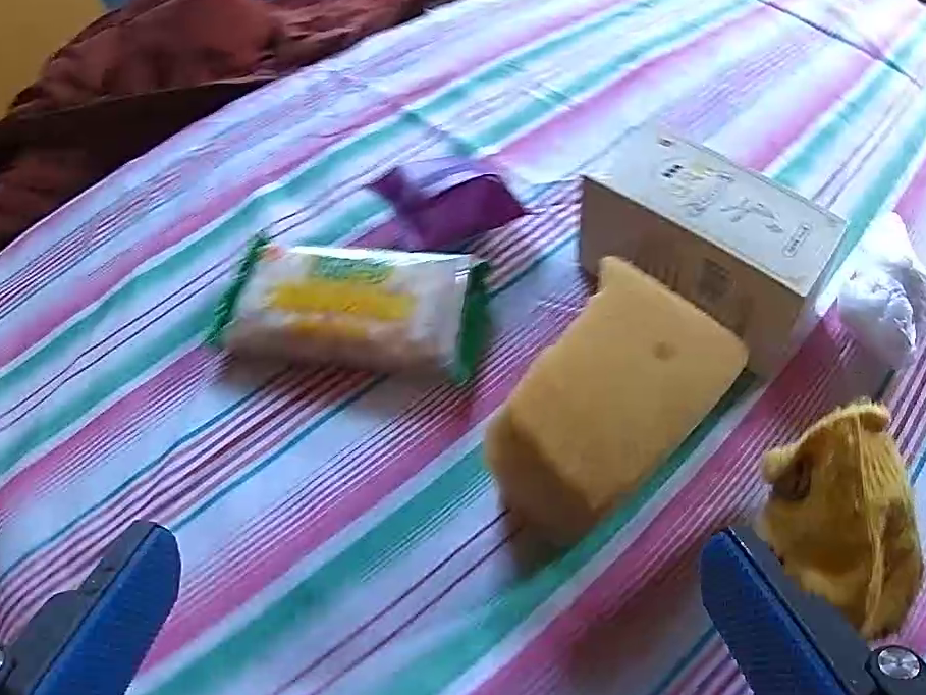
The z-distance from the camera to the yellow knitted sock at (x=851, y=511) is 13 cm.
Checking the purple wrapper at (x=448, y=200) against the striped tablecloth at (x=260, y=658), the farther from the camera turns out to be the purple wrapper.
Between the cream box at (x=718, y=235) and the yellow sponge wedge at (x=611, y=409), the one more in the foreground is the yellow sponge wedge.
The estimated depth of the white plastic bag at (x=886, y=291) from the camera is 20 cm.
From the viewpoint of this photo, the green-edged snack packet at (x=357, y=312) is 24 cm away.
